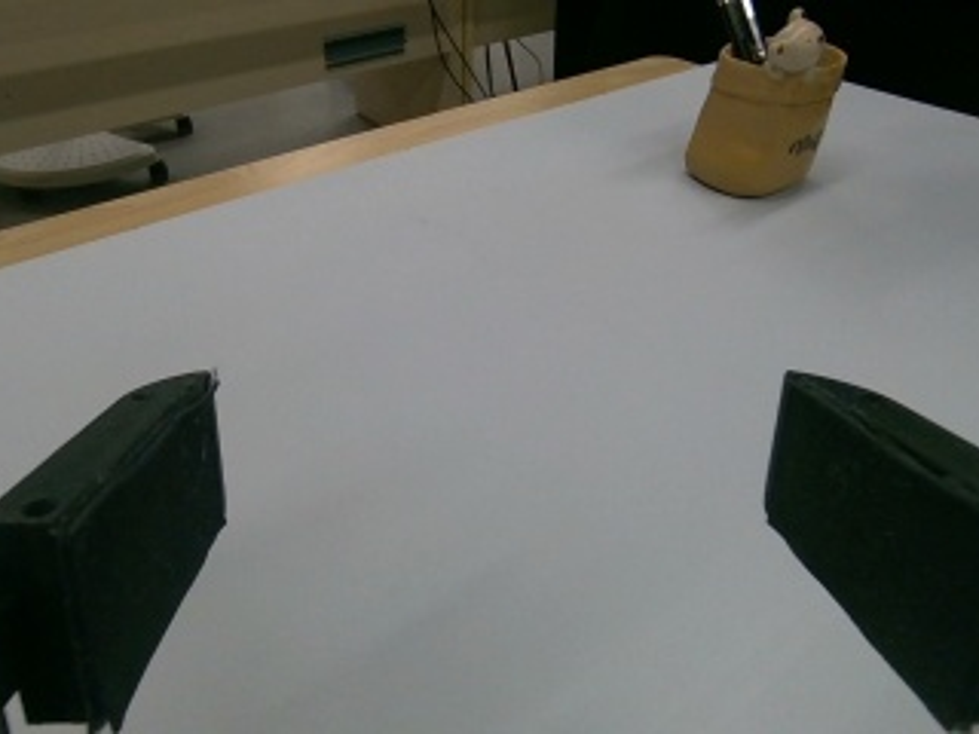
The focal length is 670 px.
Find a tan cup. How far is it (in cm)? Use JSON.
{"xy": [760, 126], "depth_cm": 39.7}
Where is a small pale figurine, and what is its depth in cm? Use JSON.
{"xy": [796, 44], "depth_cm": 36.0}
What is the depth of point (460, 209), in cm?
42.5
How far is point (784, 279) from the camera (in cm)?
35.5
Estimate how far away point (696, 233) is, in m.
0.393
